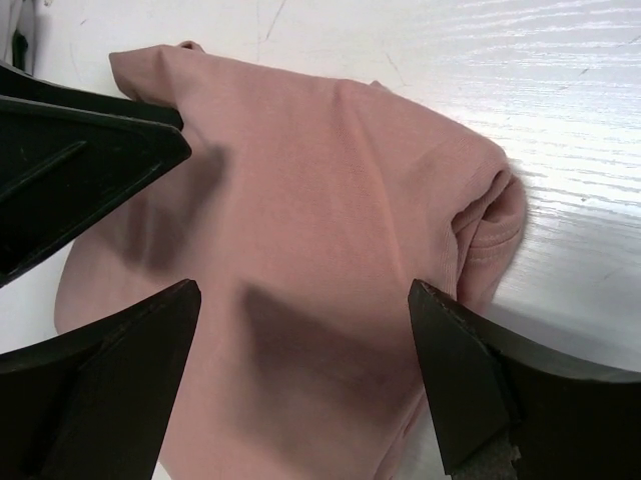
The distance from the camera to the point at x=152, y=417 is eleven centimetres.
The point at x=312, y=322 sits sixteen centimetres from the camera.
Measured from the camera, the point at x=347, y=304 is sixteen centimetres away.
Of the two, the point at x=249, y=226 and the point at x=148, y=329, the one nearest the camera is the point at x=148, y=329.
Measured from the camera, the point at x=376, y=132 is fifteen centimetres away.
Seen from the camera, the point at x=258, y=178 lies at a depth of eighteen centimetres.
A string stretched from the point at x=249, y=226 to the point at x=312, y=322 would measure five centimetres.
